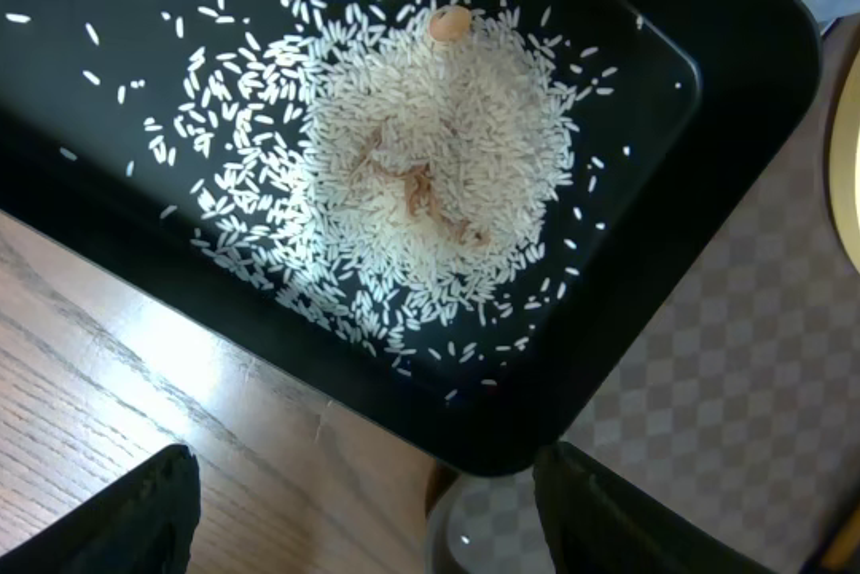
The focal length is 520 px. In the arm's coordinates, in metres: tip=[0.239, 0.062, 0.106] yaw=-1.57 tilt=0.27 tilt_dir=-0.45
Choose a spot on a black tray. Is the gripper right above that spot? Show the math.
Black tray: at (750, 45)
Spot straight below the gripper: (327, 312)
Error right in the image: about 0.146 m
Error up in the image: about 0.100 m
Image right, in the arm's axes = (cos(yaw), sin(yaw)) = (cos(-1.57), sin(-1.57)) = (0.001, -1.000)
Image up, in the arm's axes = (-sin(yaw), cos(yaw)) = (1.000, 0.001)
Move = error right * image right + error up * image up = 0.146 * (0.001, -1.000) + 0.100 * (1.000, 0.001) = (0.100, -0.146) m
New position = tip + move = (0.239, 0.062) + (0.100, -0.146) = (0.339, -0.084) m
Length of the move = sqrt(0.100^2 + (-0.146)^2) = 0.177 m
Lined up (within 0.02 m)? 0.177 >= 0.02, so no
